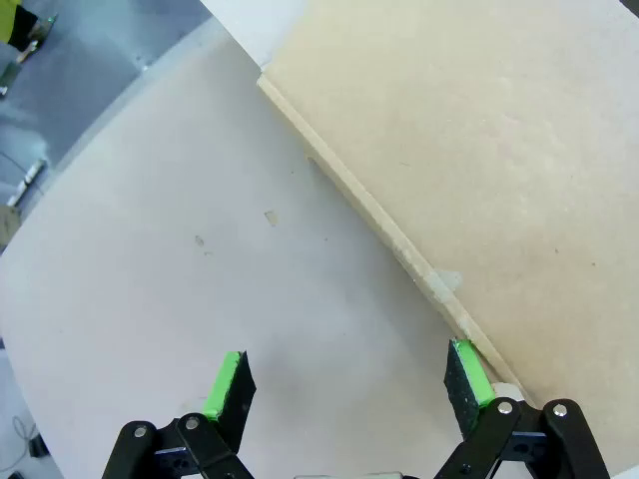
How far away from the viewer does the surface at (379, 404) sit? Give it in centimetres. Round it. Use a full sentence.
The distance from the camera to the surface at (379, 404) is 23cm.
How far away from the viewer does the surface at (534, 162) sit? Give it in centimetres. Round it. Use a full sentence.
The distance from the camera to the surface at (534, 162) is 11cm.
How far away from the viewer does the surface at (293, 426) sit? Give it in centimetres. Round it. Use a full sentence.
The distance from the camera to the surface at (293, 426) is 23cm.
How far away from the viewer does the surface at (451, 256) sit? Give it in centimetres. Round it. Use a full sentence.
The distance from the camera to the surface at (451, 256) is 13cm.
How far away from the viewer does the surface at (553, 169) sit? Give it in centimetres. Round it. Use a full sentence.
The distance from the camera to the surface at (553, 169) is 10cm.
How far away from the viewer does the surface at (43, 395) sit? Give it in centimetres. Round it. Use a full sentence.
The distance from the camera to the surface at (43, 395) is 29cm.
